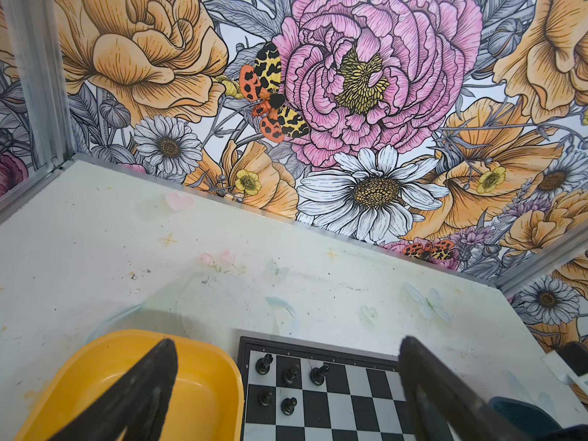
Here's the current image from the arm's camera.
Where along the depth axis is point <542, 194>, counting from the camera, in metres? 0.597 m or so.
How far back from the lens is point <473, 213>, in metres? 0.624 m from the camera.
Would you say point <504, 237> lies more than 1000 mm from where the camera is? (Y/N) N
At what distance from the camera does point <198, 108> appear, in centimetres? I'd say 44.5 cm.
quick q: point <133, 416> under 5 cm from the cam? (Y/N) N
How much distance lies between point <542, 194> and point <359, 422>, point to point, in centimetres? They're about 64.7 cm apart.
